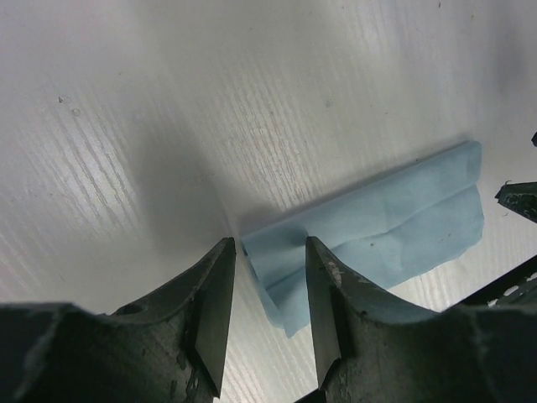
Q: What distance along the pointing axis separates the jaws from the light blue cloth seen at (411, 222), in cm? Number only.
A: 2.4
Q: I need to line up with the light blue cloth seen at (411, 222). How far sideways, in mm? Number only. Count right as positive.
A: 78
